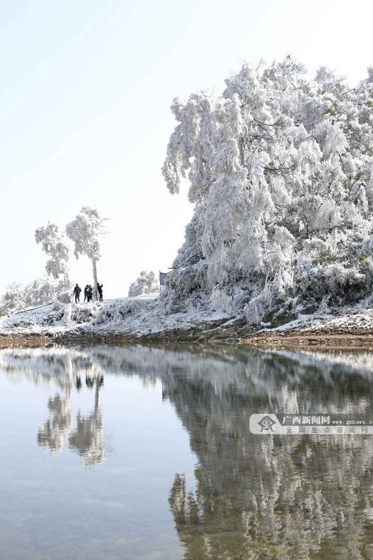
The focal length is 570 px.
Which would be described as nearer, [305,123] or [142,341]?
[142,341]

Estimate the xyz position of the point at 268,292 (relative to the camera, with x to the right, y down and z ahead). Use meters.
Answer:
(4.35, 0.68, 30.63)

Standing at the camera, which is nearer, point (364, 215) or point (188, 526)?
point (188, 526)

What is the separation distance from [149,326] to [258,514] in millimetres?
32733

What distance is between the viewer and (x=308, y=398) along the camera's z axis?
36.7 feet

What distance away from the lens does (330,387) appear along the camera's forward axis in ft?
41.0

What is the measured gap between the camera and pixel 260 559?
4331mm

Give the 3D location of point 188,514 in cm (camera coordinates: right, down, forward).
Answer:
(2, 218, 533)

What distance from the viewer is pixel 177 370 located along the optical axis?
18.1 m

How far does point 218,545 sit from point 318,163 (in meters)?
32.5

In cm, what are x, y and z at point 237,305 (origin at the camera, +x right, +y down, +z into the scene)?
(300, 149, 3357)

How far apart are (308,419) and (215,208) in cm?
2459

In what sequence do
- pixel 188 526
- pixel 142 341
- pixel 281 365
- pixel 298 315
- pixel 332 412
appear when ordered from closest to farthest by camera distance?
pixel 188 526 < pixel 332 412 < pixel 281 365 < pixel 298 315 < pixel 142 341

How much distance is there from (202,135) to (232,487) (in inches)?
1260

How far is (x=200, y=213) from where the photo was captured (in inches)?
1481

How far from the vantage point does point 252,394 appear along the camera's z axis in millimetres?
12107

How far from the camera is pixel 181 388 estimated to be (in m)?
13.9

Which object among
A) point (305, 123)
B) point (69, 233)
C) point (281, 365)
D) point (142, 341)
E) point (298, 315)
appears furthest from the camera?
point (69, 233)

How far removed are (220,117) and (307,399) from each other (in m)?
24.0

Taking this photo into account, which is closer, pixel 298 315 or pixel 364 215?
pixel 298 315

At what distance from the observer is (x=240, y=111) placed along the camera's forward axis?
109 ft

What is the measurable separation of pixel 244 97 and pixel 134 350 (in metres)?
16.6

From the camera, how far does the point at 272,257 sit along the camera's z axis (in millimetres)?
31087
